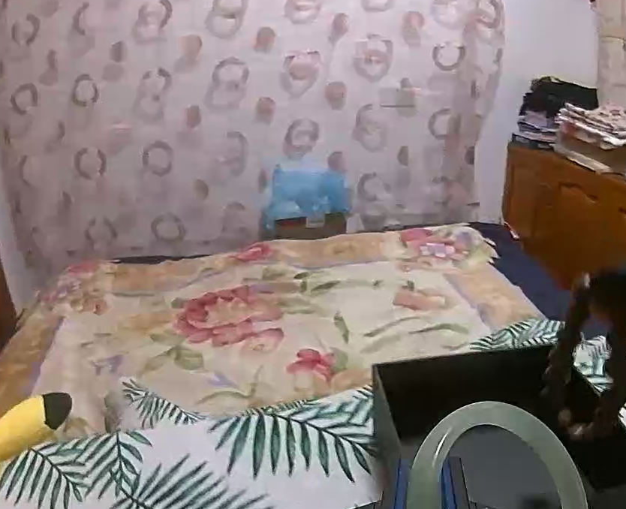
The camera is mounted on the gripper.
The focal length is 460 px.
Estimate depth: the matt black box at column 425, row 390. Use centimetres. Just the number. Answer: 27.6
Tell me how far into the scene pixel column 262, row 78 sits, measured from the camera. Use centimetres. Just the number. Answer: 191.3
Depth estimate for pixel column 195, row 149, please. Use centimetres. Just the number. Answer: 196.1
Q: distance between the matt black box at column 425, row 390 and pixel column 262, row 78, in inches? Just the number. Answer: 73.8
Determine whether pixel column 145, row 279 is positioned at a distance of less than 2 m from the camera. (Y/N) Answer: Y.
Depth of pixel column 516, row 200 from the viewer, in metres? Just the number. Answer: 2.102
